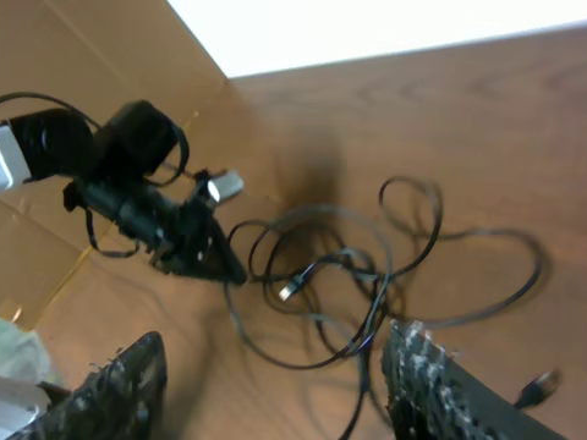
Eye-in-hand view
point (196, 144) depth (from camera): 970 millimeters
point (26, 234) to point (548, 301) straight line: 958 millimeters
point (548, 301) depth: 371 millimeters
